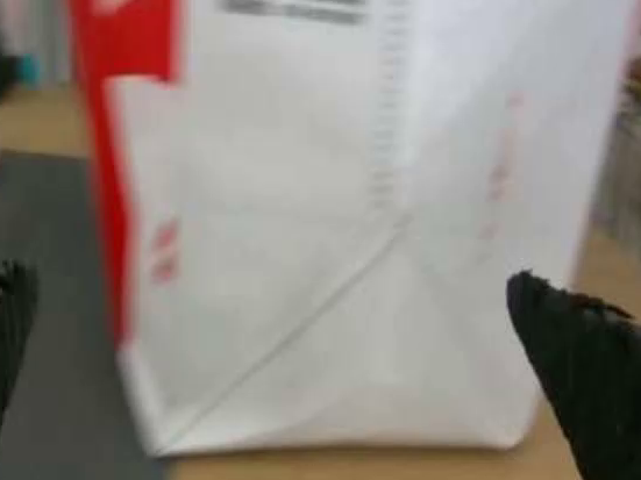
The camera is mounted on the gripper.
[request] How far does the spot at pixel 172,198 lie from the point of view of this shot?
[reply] Depth: 0.245 m.
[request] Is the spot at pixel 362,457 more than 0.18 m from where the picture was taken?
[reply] Yes.
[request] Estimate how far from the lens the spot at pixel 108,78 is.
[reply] Roughly 0.251 m.
